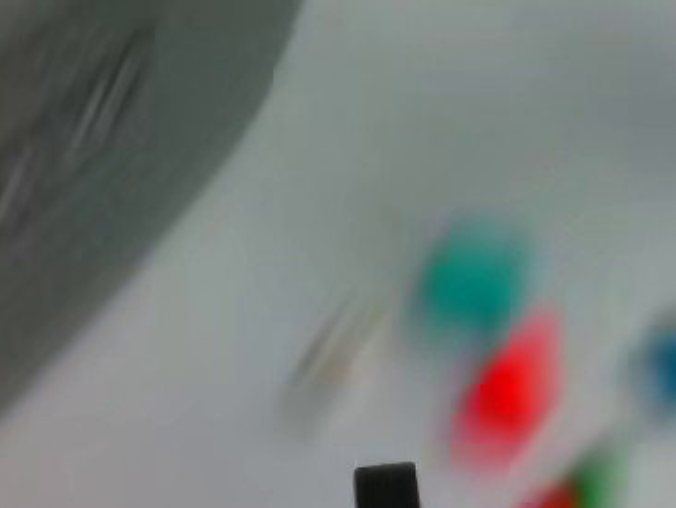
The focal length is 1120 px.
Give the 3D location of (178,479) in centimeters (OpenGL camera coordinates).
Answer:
(-4.9, -7.0, -35.3)

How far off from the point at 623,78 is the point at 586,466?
24.6 centimetres

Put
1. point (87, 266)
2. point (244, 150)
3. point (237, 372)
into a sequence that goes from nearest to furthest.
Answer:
point (87, 266), point (237, 372), point (244, 150)

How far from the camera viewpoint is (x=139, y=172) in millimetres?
323

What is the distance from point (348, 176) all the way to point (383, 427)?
0.121 metres

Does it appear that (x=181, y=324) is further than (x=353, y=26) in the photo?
No

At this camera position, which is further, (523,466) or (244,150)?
(244,150)

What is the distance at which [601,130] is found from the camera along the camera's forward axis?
542 millimetres

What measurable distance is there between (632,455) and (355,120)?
0.183 m

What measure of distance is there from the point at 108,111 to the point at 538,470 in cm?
20.9

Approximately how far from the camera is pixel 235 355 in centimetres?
39.0

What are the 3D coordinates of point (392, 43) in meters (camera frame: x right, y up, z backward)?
(0.026, 0.100, -0.534)

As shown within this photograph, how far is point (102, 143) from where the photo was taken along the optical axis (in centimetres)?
28.4

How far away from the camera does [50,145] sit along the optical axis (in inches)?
10.10

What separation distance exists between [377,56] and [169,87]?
232 mm

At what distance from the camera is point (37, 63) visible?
22.8cm

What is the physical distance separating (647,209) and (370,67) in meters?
0.144

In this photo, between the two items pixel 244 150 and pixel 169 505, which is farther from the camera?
pixel 244 150

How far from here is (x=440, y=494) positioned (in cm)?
37.9

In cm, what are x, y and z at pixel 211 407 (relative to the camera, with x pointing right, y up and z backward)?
(-4.2, -5.1, -37.4)

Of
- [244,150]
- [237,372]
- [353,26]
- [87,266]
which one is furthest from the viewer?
[353,26]

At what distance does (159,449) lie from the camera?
0.357 metres

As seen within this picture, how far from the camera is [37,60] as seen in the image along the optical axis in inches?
8.95
